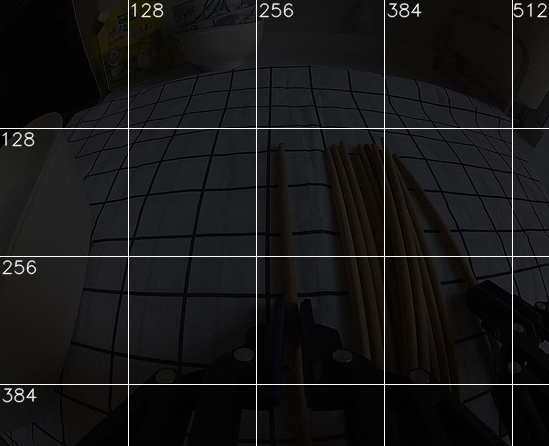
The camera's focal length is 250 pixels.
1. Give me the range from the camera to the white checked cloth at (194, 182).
17.9 centimetres.
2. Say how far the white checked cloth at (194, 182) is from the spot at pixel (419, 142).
20.8 centimetres.
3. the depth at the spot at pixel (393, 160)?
18.5 centimetres.
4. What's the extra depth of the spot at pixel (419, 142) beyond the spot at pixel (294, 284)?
7.8 centimetres.
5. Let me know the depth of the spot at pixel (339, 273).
13.4 centimetres.
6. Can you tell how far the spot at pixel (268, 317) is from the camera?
12.1 centimetres.
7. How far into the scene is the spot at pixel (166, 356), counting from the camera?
11.0 centimetres.
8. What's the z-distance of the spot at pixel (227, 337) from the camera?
11.6 centimetres.
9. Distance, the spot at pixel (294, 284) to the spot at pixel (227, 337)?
4.6 centimetres.
